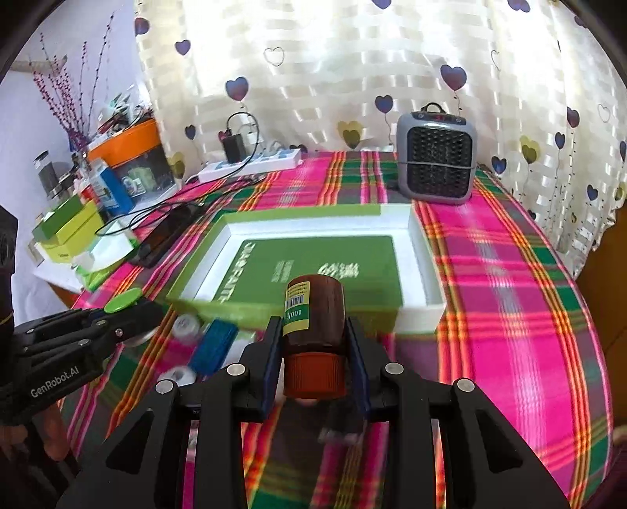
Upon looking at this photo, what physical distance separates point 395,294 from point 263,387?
0.543 ft

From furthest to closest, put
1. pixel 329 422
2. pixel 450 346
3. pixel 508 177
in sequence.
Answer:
pixel 508 177 > pixel 450 346 > pixel 329 422

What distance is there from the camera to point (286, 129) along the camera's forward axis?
0.523m

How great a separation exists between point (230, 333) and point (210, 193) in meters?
0.350

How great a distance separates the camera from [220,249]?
0.953ft

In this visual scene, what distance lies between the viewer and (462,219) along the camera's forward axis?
279 mm

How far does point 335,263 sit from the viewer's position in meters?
0.249

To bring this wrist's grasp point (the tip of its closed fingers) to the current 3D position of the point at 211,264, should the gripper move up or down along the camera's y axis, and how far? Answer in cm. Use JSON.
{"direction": "up", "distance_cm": 3.4}

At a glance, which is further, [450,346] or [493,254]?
[493,254]

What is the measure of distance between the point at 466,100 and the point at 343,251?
0.480 metres

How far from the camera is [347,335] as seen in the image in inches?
4.04

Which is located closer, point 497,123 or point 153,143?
point 497,123

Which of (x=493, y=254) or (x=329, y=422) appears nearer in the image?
(x=329, y=422)

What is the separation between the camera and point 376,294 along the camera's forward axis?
8.34 inches

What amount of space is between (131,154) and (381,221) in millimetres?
598

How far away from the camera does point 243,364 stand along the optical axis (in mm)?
81

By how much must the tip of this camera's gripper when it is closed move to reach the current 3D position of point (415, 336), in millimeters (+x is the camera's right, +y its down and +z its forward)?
(82, 23, 45)

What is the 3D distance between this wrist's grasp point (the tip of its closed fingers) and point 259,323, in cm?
7.7

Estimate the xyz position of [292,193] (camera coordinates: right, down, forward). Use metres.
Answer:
(-0.032, -0.112, 0.382)

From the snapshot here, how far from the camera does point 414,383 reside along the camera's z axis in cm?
6.7

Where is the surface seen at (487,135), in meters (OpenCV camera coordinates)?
(0.402, -0.290, 0.384)

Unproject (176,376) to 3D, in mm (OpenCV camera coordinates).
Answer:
(-106, 89, 152)

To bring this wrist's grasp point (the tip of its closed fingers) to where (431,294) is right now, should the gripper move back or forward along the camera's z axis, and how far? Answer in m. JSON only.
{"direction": "forward", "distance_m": 0.055}

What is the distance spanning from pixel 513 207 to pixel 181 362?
503mm

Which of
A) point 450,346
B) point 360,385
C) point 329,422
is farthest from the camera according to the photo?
point 450,346

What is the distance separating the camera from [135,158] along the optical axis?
0.446m

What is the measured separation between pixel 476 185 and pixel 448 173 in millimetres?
149
